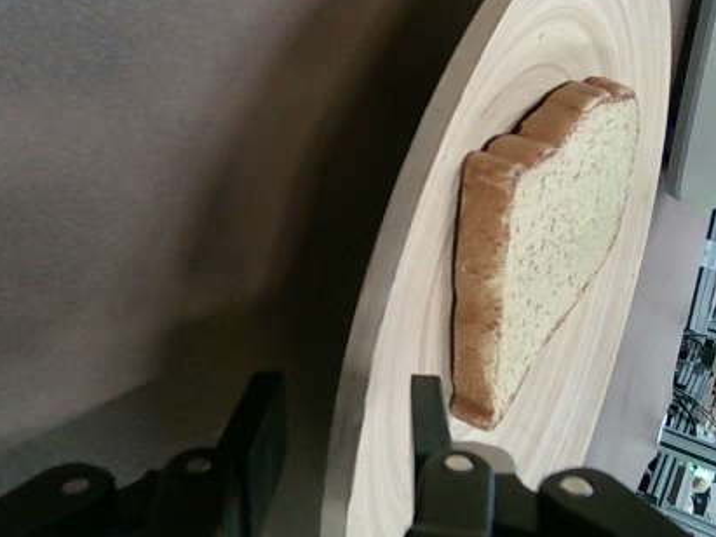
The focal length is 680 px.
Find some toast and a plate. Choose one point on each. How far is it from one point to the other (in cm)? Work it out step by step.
Toast: at (558, 231), depth ≈ 27.2 cm
Plate: at (594, 2), depth ≈ 26.2 cm
Difference in the image plane ≈ 9.0 cm
Depth difference = 27.2 - 26.2 = 1.0 cm
Straight-line distance = sqrt(difference in the image plane^2 + depth difference^2) = sqrt(9.0^2 + 1.0^2) = 9.1 cm
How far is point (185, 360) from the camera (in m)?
0.159
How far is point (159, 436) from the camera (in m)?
0.157
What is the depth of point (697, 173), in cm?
64.7
